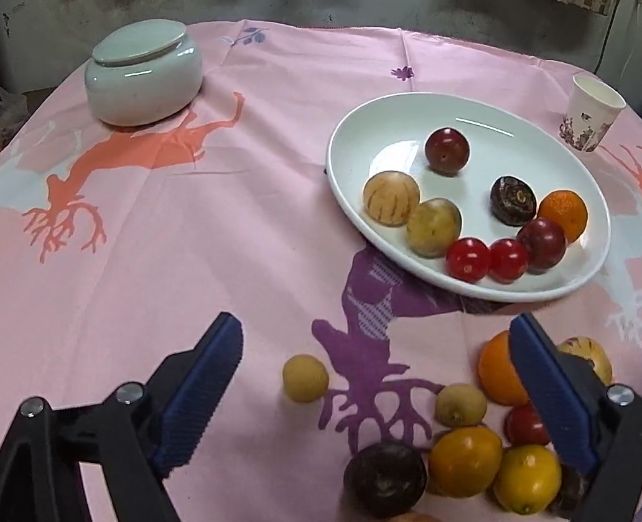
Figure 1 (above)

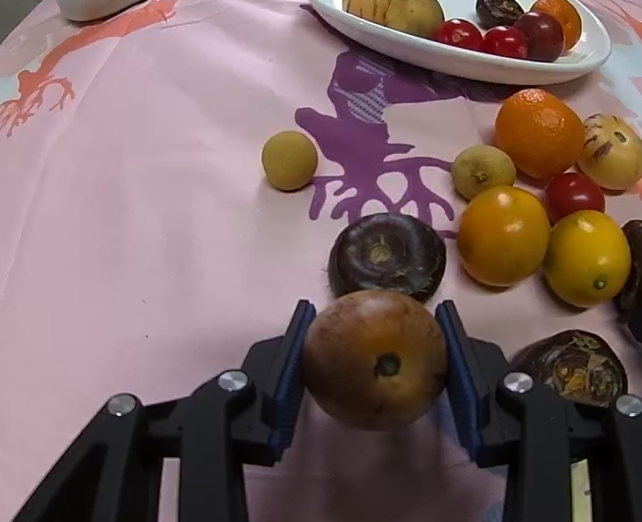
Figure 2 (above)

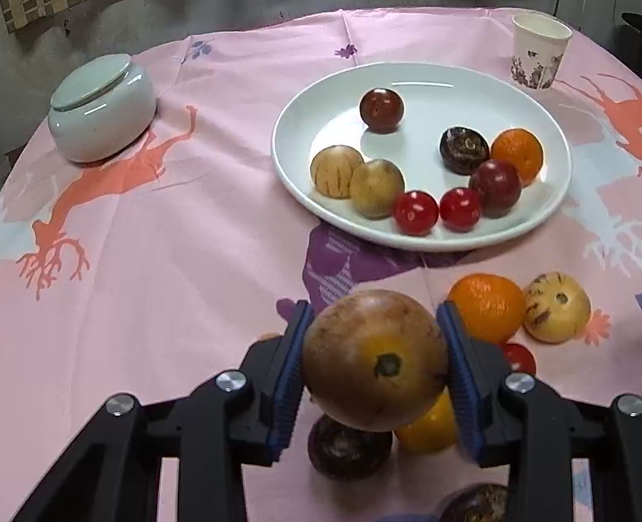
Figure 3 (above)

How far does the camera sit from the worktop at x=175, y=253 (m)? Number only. 0.282
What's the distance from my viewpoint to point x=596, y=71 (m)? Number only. 0.378
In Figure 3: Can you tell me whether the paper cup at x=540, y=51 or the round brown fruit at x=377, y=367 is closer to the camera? round brown fruit
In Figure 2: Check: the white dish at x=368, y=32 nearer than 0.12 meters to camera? no
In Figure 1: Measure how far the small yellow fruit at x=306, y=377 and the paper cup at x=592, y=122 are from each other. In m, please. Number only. 0.393
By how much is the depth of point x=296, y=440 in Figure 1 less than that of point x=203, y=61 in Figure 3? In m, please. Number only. 0.269
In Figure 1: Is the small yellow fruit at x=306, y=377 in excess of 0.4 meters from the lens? no
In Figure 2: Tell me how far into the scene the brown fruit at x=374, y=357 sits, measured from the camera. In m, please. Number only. 0.093
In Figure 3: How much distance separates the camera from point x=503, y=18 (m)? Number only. 0.478
